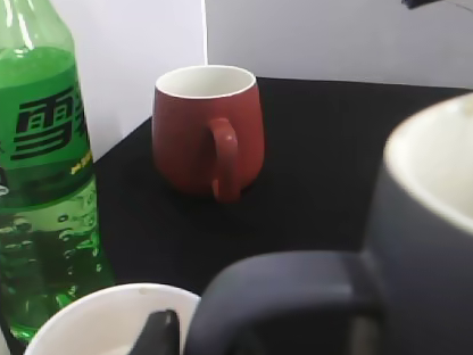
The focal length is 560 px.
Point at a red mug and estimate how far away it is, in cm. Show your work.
Pixel: (207, 113)
Edge pixels: (152, 133), (263, 133)
Size in the image = 263 - 152 = 111 px
Physical size ≈ 8.7 cm
Distance = focal length × physical size / size in the image = 560 × 8.7 / 111 = 43.9 cm
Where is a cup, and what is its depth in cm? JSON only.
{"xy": [83, 344], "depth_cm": 21.4}
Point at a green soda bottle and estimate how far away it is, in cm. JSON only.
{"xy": [5, 65], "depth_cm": 23.0}
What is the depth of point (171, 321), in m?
0.117
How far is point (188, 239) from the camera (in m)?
0.382
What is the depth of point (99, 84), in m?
0.497
